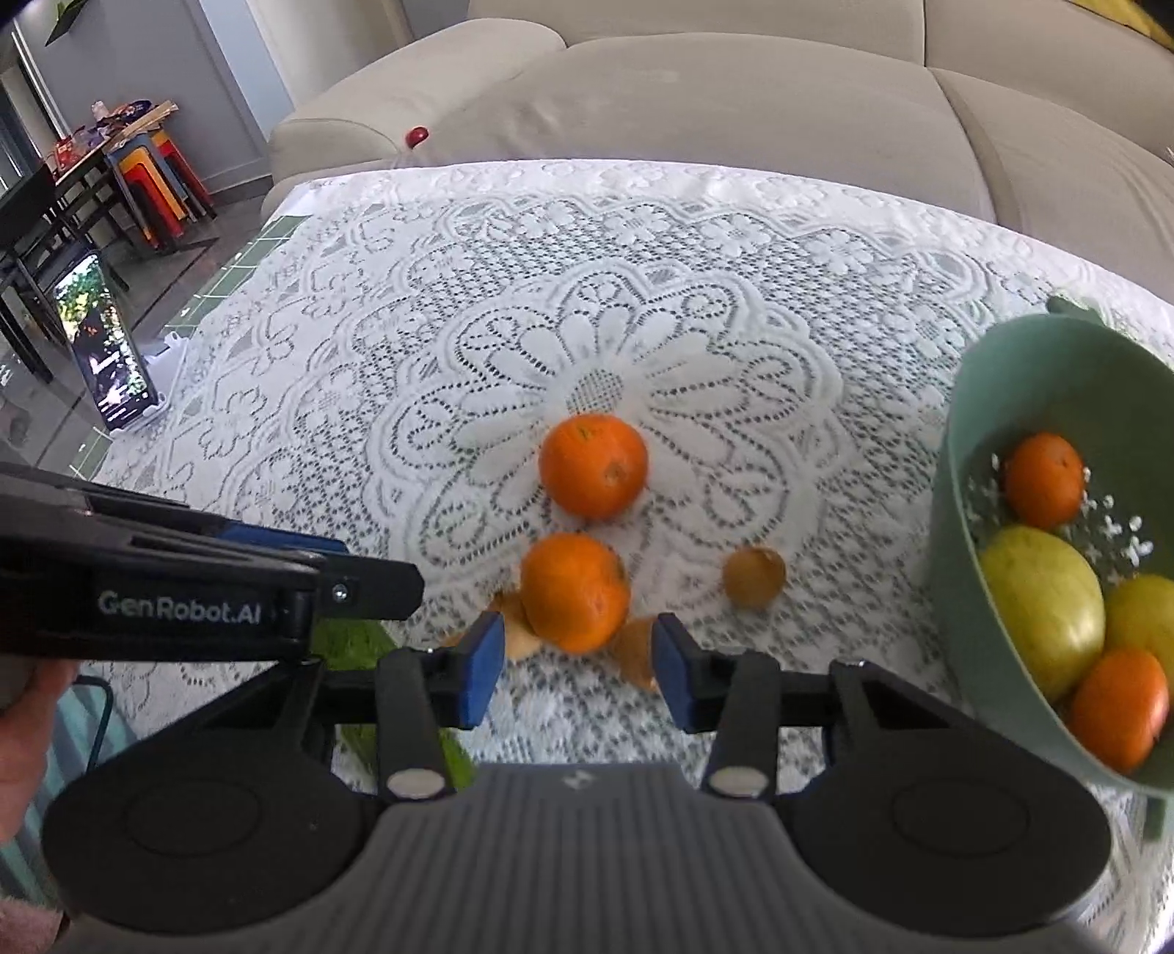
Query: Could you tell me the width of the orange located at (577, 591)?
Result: 4.0 centimetres
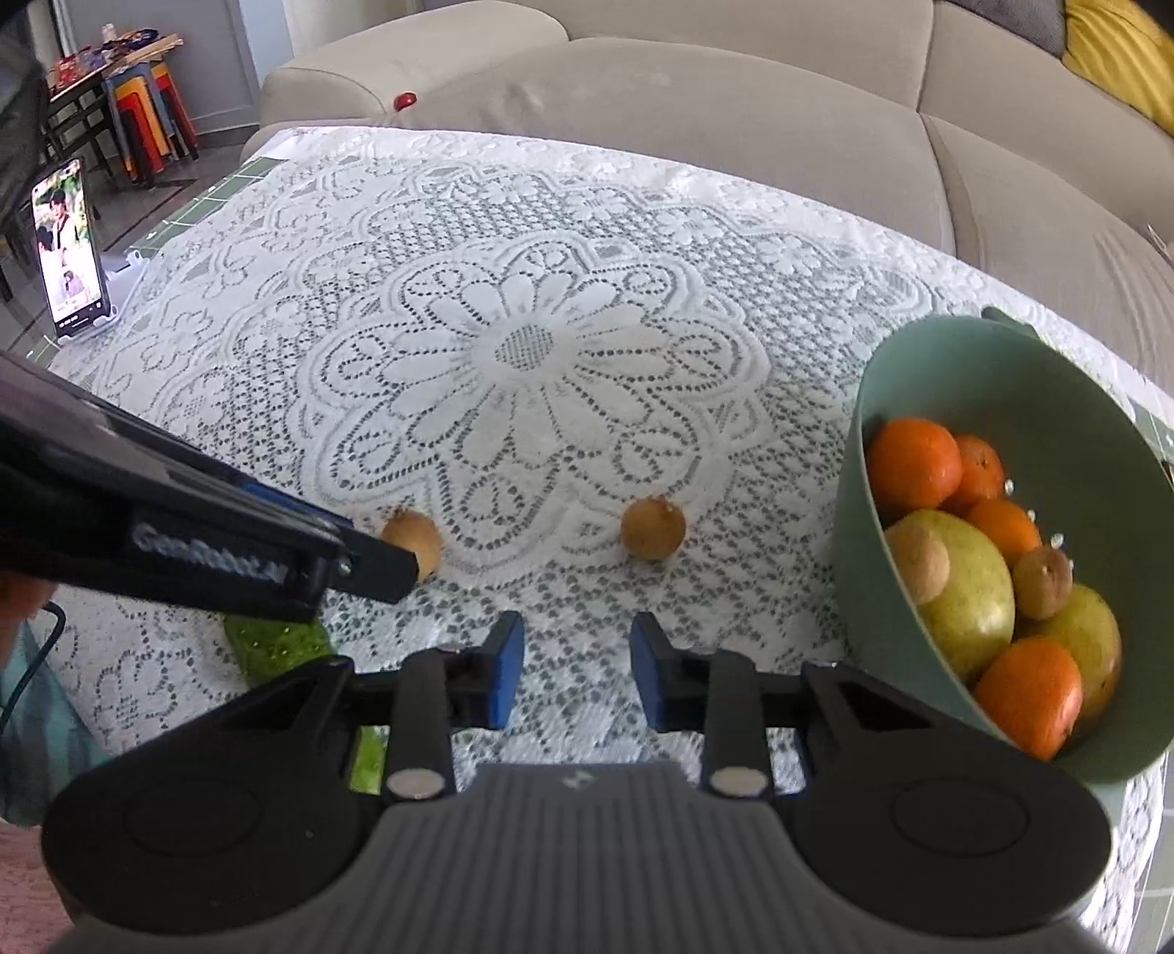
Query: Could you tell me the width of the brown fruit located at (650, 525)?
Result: 2.6 centimetres
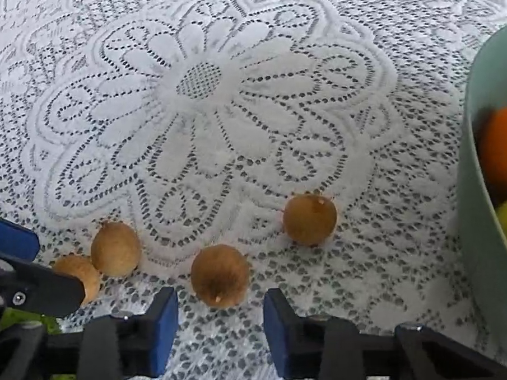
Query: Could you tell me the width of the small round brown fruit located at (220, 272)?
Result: 2.6 centimetres
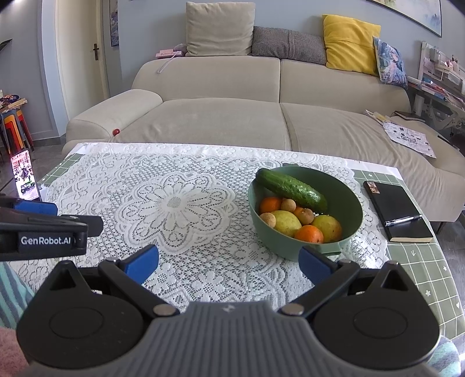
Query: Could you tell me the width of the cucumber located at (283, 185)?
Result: 3.7 centimetres
